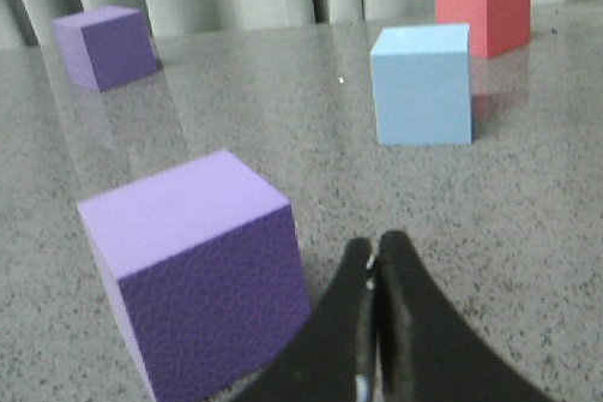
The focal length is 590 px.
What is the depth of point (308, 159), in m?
0.377
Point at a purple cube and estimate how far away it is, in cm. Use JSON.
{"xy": [193, 240], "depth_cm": 19.5}
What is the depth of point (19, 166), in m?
0.405
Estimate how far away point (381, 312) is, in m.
0.095
